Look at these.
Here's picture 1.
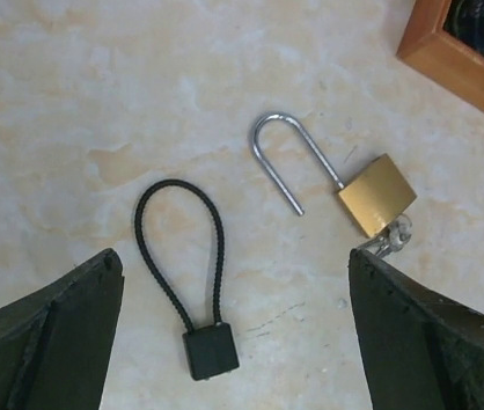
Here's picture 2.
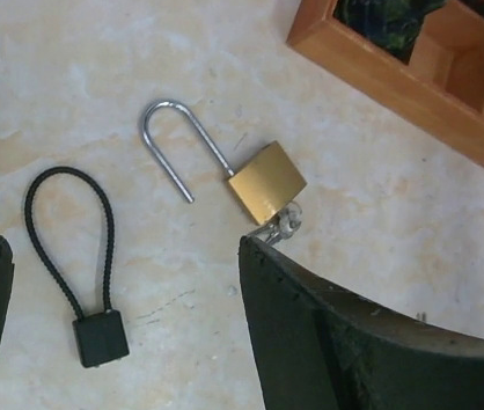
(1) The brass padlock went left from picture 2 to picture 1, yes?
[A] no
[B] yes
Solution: A
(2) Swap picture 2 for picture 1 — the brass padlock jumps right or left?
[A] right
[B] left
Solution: A
